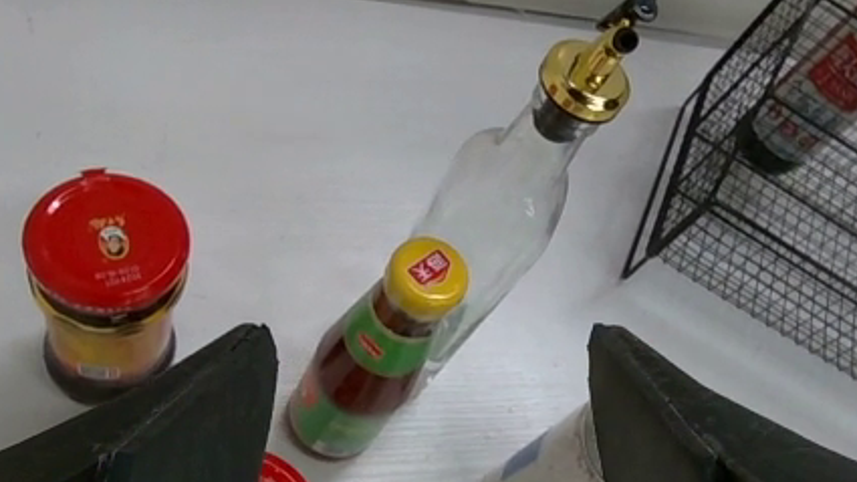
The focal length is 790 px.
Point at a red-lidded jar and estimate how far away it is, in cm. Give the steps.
Pixel: (103, 241)
Endpoints: (34, 297), (187, 267)
Size in pixels = √((187 - 34)² + (297 - 267)²) = 156 px
Actual size ≈ 6.2 cm
Distance = focal length · actual size / size in pixels = 790 · 6.2 / 156 = 31.4 cm
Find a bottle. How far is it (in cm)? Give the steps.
Pixel: (363, 372)
Endpoints: (335, 323), (419, 371)
Size in pixels = √((419 - 335)² + (371 - 323)²) = 97 px
Actual size ≈ 4.6 cm
Distance = focal length · actual size / size in pixels = 790 · 4.6 / 97 = 37.5 cm
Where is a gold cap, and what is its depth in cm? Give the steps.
Pixel: (426, 277)
Endpoints: (389, 260), (463, 297)
Size in pixels = √((463 - 389)² + (297 - 260)²) = 83 px
Actual size ≈ 3.3 cm
Distance = focal length · actual size / size in pixels = 790 · 3.3 / 83 = 31.4 cm
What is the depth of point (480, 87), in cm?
64.6
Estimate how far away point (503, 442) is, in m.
0.496
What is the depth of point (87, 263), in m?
0.320
